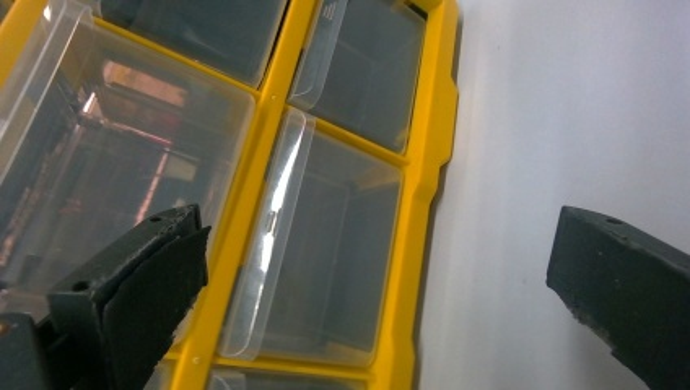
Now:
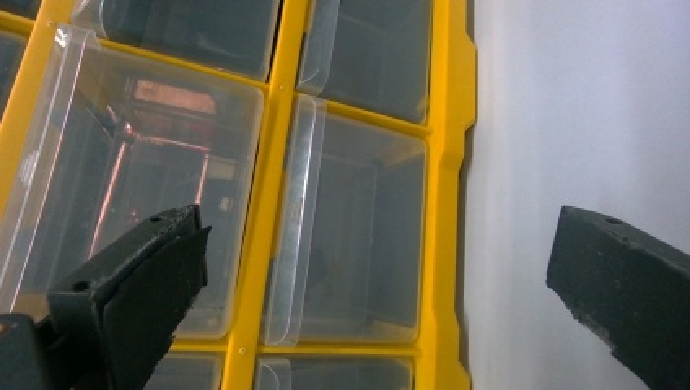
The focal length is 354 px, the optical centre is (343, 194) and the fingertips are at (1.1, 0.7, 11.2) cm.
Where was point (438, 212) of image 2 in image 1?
[406, 240]
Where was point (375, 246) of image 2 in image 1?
[341, 266]
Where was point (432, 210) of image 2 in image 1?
[400, 238]
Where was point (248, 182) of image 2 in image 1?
[225, 188]
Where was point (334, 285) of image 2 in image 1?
[290, 302]
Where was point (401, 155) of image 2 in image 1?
[376, 180]
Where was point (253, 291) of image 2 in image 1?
[216, 299]
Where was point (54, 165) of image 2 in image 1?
[23, 138]
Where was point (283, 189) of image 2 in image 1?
[262, 198]
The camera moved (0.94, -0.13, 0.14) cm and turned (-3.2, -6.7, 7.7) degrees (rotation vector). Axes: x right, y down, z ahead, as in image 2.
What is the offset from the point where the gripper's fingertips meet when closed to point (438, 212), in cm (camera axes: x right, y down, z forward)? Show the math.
Match in image 1: (406, 240)
Lens distortion: small
Without the rotation = (406, 240) rotated by (3.2, 6.7, -7.7) degrees = (454, 209)
Shift in x = 454 − 438 = 16 px
Pixels from centre = 454 − 343 = 111 px
Depth = (focal length × move right − pixels from centre × move ahead) ÷ shift = (354 × 0.94 − 111 × 0.14) ÷ 16 = (332.76 − 15.54) ÷ 16 = 317.22 ÷ 16 = 19.8 cm
Right of the camera = (x − centre x) × depth ÷ focal length = (438 − 343) × 19.8 ÷ 354 = 5.3 cm
Down from the camera = (y − centre y) × depth ÷ focal length = (212 − 194) × 19.8 ÷ 354 = 1.0 cm
From the fingertips = (right, down, depth) − fingertips = (5.3, 1.0, 19.8) − (1.1, 0.7, 11.2) = (4.2, 0.3, 8.6) cm
If I closed now, would that point be between the fingertips? no
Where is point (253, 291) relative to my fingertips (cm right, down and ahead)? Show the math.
Match in image 1: (216, 299)
Lens distortion: small
Without the rotation = (216, 299) rotated by (3.2, 6.7, -7.7) degrees = (276, 287)
Shift in x = 276 − 253 = 23 px
Pixels from centre = 276 − 343 = -67 px
Depth = (focal length × move right − pixels from centre × move ahead) ÷ shift = (354 × 0.94 − (-67) × 0.14) ÷ 23 = (332.76 − (-9.38)) ÷ 23 = 342.14 ÷ 23 = 14.9 cm
Right of the camera = (x − centre x) × depth ÷ focal length = (253 − 343) × 14.9 ÷ 354 = -3.8 cm
Down from the camera = (y − centre y) × depth ÷ focal length = (291 − 194) × 14.9 ÷ 354 = 4.1 cm
From the fingertips = (right, down, depth) − fingertips = (-3.8, 4.1, 14.9) − (1.1, 0.7, 11.2) = (-4.9, 3.4, 3.7) cm
If I closed now, would that point be between the fingertips? no
